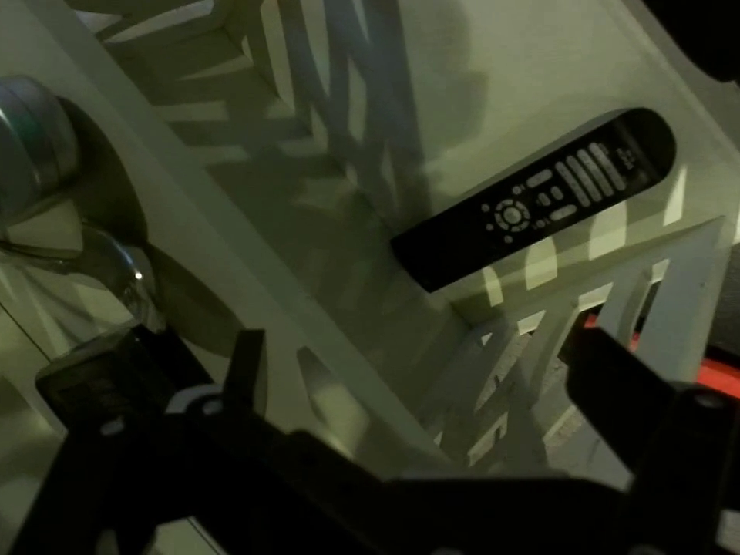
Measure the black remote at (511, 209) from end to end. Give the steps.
True span ~ 23.3 cm
Opposite edges: (402, 264), (670, 130)
Apparent span = sqrt((670 - 402)**2 + (264 - 130)**2) = 300 px
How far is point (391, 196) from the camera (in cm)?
52.0
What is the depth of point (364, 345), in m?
0.477
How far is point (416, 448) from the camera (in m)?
0.168
